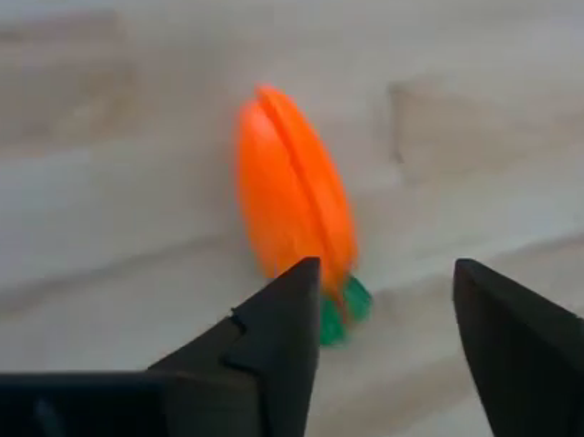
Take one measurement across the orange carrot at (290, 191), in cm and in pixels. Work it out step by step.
True size ≈ 9.1 cm
Edges: (258, 89), (337, 342)
Apparent size = sqrt((337 - 258)^2 + (342 - 89)^2) = 265 px
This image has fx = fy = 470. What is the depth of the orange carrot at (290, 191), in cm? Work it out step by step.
Distance = focal length * true size / apparent size = 470 * 9.1 / 265 = 16.1 cm
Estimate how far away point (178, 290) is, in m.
0.180
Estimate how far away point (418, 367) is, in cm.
22.2
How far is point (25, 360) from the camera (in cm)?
16.9
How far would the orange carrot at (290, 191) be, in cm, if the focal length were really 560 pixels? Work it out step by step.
Distance = focal length * true size / apparent size = 560 * 9.1 / 265 = 19.2 cm
